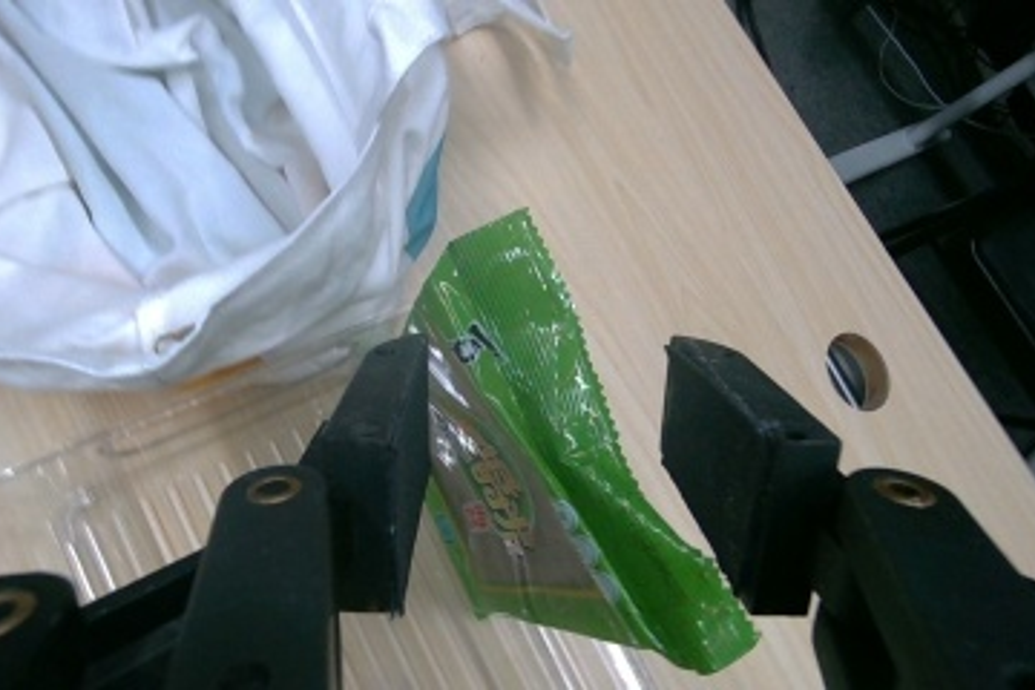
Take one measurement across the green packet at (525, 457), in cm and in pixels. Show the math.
Physical span ≈ 10.3 cm
Opposite edges: (429, 280), (628, 646)
Span in the image = √((628 - 429)² + (646 - 280)²) = 417 px
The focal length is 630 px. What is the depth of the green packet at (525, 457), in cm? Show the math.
Distance from the camera = focal length × physical span / span in the image = 630 × 10.3 / 417 = 15.6 cm
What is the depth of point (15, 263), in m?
0.232
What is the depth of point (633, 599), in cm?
14.3
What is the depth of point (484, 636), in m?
0.266
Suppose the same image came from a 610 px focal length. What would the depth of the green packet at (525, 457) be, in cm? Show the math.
Distance from the camera = focal length × physical span / span in the image = 610 × 10.3 / 417 = 15.1 cm
